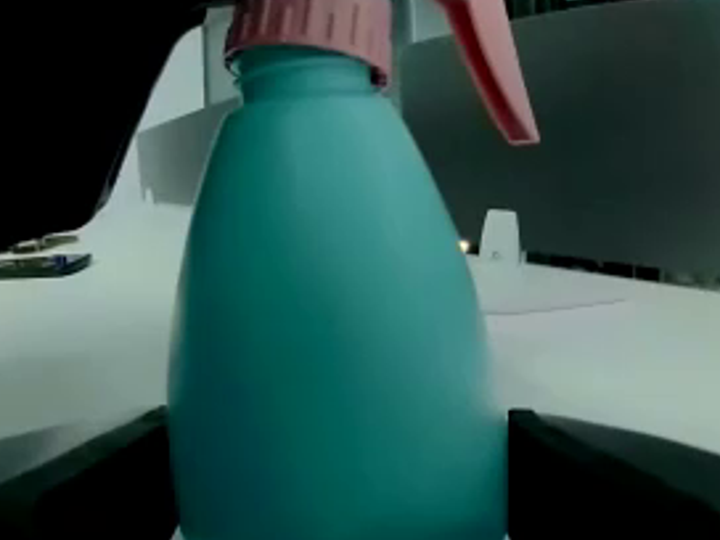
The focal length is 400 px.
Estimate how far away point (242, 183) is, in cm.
6.6
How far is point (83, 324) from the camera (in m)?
0.289
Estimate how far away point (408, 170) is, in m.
0.070
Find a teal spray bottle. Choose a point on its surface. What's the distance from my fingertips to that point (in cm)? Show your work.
Where the fingertips would meet: at (315, 403), depth ≈ 10.7 cm
Teal spray bottle: at (334, 419), depth ≈ 5.7 cm
Forward = object depth - fingertip depth = 5.7 - 10.7 = -5.0 cm
Right of the fingertips ≈ 0.6 cm
Down from the fingertips ≈ -2.2 cm
Straight-line distance = √(forward² + right² + down²) = √((-5.0)² + 0.6² + (-2.2)²) = 5.5 cm
